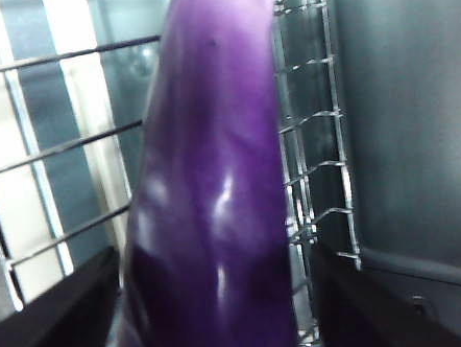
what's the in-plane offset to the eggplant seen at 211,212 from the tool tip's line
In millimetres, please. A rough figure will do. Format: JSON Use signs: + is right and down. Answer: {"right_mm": -2, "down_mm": -17}
